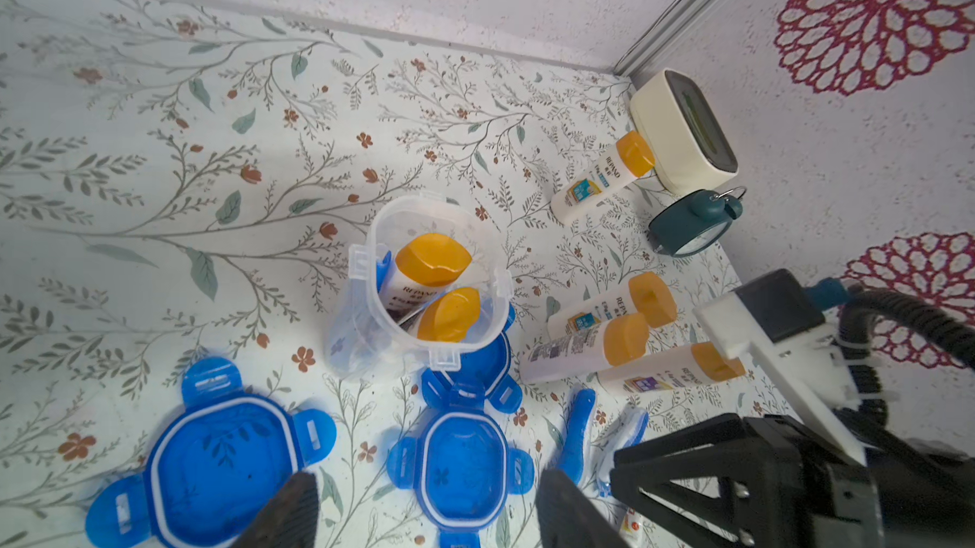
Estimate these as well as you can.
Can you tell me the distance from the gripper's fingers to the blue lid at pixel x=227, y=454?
19.2 cm
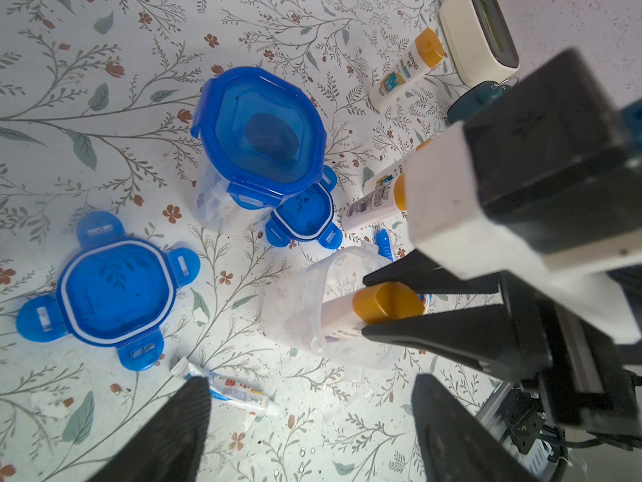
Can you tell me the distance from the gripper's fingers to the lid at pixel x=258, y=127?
14.7 cm
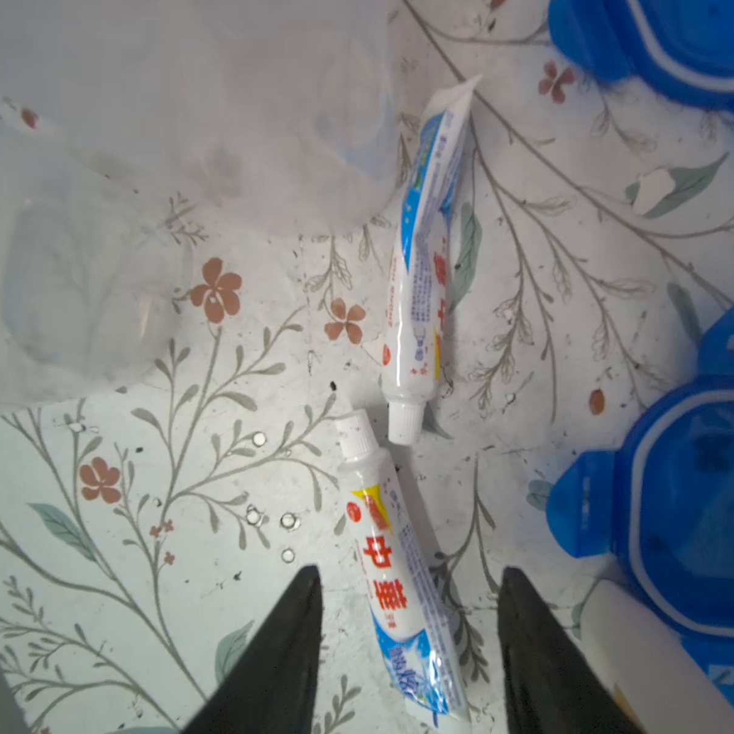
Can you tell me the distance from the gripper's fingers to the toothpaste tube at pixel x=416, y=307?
7.2 cm
